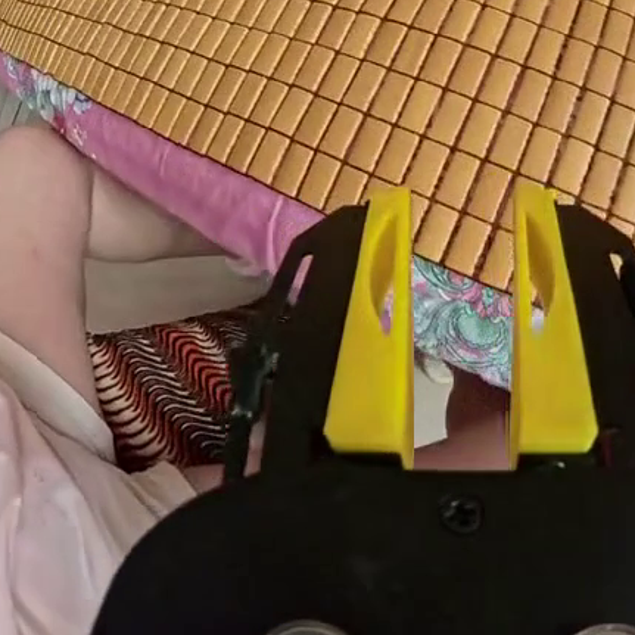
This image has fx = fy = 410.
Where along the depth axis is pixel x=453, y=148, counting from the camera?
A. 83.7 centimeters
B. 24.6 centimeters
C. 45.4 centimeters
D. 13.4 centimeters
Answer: B.
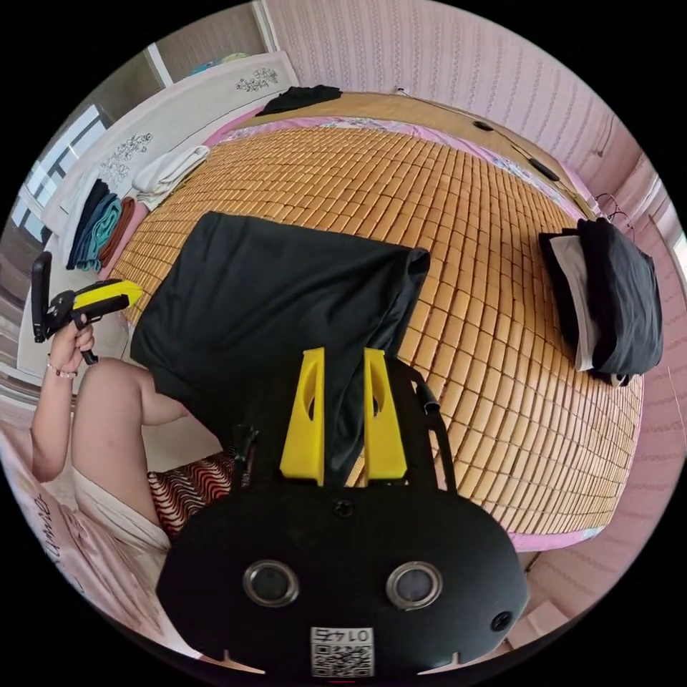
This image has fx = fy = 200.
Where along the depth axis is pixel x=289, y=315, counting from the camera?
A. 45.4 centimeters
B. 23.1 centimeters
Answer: B.
